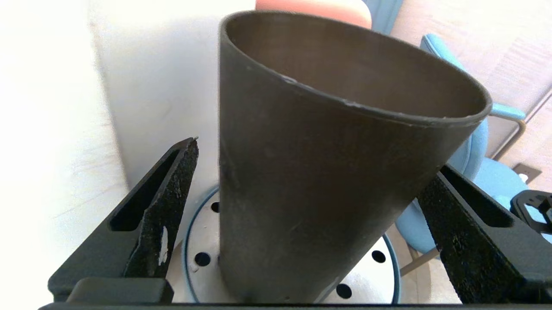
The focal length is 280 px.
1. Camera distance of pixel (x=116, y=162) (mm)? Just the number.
122
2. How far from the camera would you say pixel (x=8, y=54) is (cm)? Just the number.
8.2
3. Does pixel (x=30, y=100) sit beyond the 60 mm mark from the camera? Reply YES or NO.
YES.
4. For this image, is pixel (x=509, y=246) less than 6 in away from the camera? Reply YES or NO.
YES.
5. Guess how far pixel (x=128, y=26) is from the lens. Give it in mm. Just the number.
101
